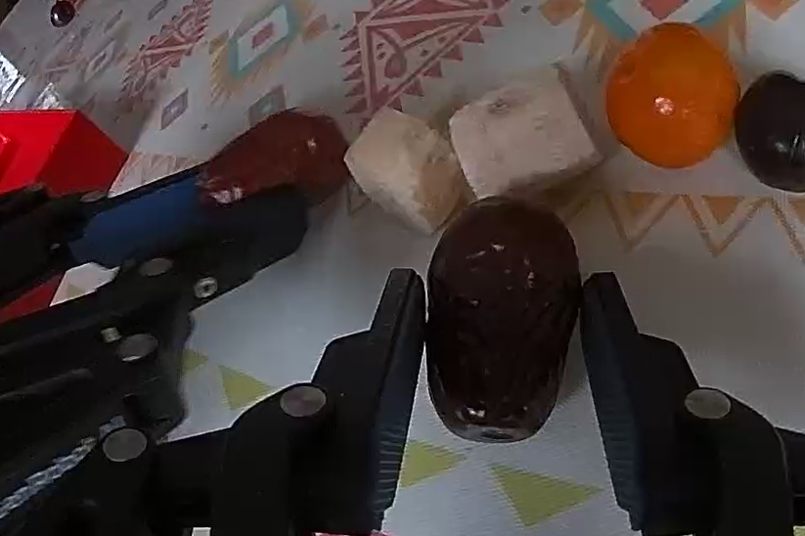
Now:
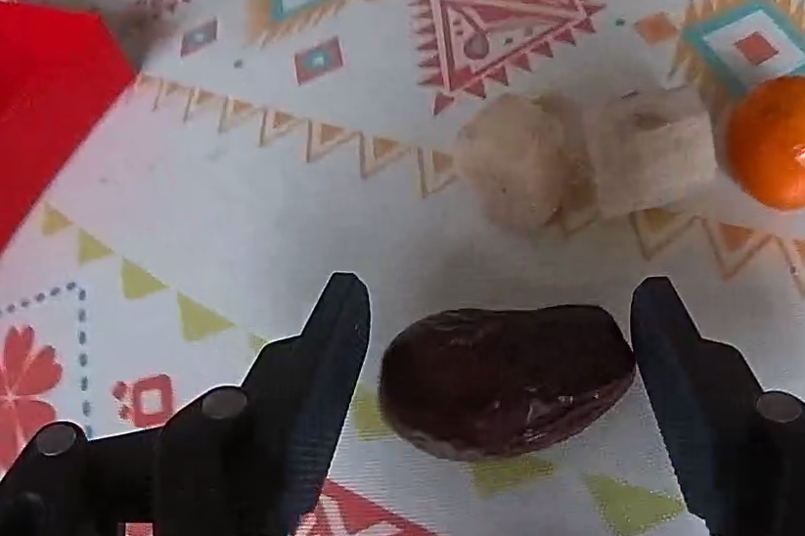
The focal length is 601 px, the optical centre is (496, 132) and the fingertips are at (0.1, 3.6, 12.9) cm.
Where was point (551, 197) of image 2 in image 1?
[439, 198]
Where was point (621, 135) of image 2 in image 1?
[482, 127]
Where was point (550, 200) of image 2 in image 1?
[439, 201]
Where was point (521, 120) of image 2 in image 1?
[393, 132]
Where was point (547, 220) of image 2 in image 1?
[444, 220]
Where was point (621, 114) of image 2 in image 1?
[484, 106]
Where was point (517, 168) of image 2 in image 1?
[391, 179]
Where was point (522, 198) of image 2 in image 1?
[408, 205]
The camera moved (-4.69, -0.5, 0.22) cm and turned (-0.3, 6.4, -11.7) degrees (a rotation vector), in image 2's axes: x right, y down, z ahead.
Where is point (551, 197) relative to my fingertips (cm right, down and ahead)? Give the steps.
Match in image 1: (439, 198)
Lens distortion: small
Without the rotation = (439, 198) rotated by (0.3, -6.4, 11.7) degrees = (359, 176)
Parallax in x = 359 - 551 = -192 px
Pixels from centre = 359 - 496 = -137 px
Depth = (focal length × move right - pixels from centre × move ahead) / parallax = (601 × (-4.69) - (-137) × 0.22) / (-192) = (-2818.69 - (-30.14)) / (-192) = -2788.55 / (-192) = 14.5 cm
Right of the camera = (x - centre x) × depth / focal length = (551 - 496) × 14.5 / 601 = 1.3 cm
Down from the camera = (y - centre y) × depth / focal length = (197 - 132) × 14.5 / 601 = 1.6 cm
From the fingertips = (right, down, depth) - fingertips = (1.3, 1.6, 14.5) - (0.1, 3.6, 12.9) = (1.2, -2.0, 1.6) cm
Is that point where the fingertips would close? no
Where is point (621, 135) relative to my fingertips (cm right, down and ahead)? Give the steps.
Match in image 1: (482, 127)
Lens distortion: small
Without the rotation = (482, 127) rotated by (0.3, -6.4, 11.7) degrees = (416, 114)
Parallax in x = 416 - 621 = -205 px
Pixels from centre = 416 - 496 = -80 px
Depth = (focal length × move right - pixels from centre × move ahead) / parallax = (601 × (-4.69) - (-80) × 0.22) / (-205) = (-2818.69 - (-17.6)) / (-205) = -2801.09 / (-205) = 13.7 cm
Right of the camera = (x - centre x) × depth / focal length = (621 - 496) × 13.7 / 601 = 2.8 cm
Down from the camera = (y - centre y) × depth / focal length = (135 - 132) × 13.7 / 601 = 0.1 cm
From the fingertips = (right, down, depth) - fingertips = (2.8, 0.1, 13.7) - (0.1, 3.6, 12.9) = (2.7, -3.5, 0.8) cm
Is that point where the fingertips would close? no
